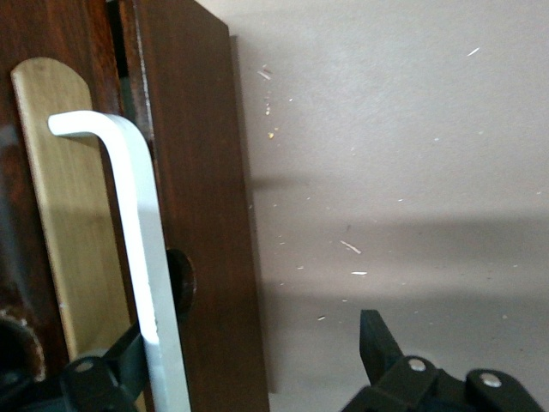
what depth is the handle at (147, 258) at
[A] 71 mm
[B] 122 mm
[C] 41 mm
[B]

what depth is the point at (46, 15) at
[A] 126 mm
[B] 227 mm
[A]

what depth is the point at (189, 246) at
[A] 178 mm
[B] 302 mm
[A]

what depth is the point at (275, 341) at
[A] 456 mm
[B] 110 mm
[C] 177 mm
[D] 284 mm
[D]

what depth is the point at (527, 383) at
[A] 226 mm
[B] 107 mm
[A]

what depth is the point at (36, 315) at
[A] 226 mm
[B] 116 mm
[B]

